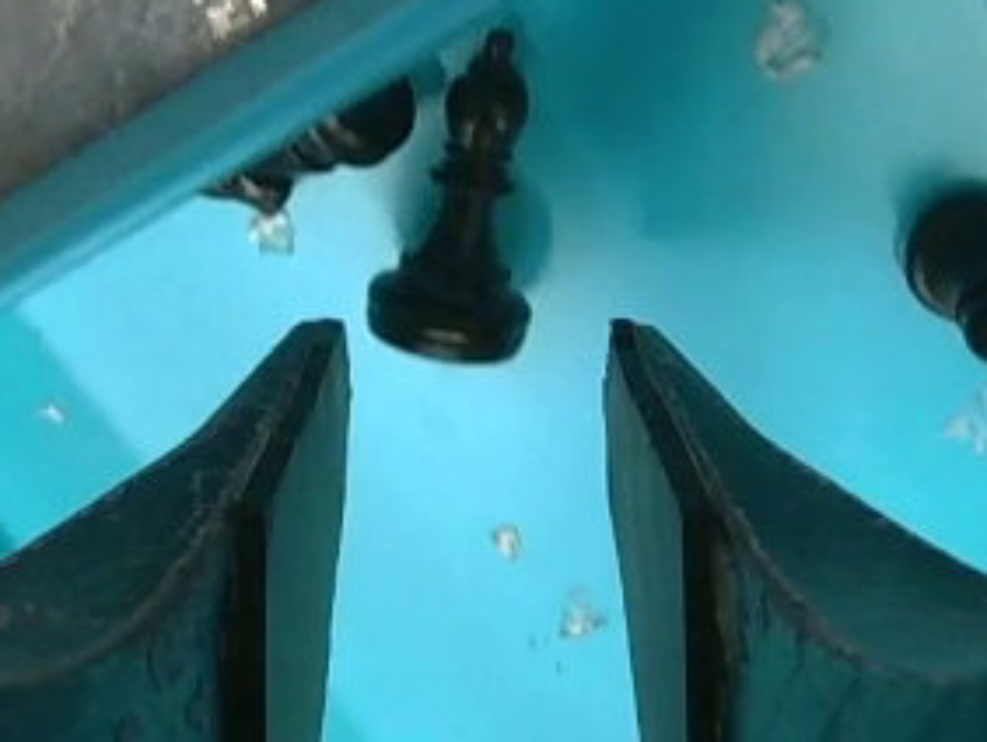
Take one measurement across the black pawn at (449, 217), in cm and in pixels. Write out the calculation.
True size ≈ 3.1 cm
Opposite edges: (449, 89), (449, 358)
Size in pixels = 358 − 89 = 269 px
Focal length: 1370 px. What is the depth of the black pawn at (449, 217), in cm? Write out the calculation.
Distance from the camera = focal length × true size / size in pixels = 1370 × 3.1 / 269 = 15.8 cm
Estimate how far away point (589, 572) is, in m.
0.18
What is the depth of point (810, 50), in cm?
15.5
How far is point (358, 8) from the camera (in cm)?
14.2
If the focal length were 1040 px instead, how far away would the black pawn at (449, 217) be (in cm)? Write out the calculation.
Distance from the camera = focal length × true size / size in pixels = 1040 × 3.1 / 269 = 12.0 cm
